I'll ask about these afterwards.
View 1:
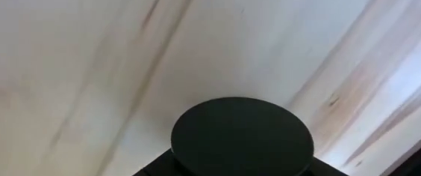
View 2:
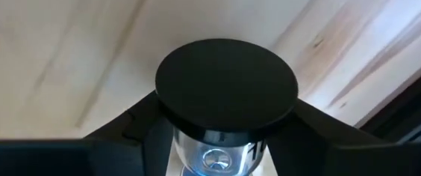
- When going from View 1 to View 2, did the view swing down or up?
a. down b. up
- a
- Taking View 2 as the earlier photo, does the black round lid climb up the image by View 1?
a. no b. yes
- a
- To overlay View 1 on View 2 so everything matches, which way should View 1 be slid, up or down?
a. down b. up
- b
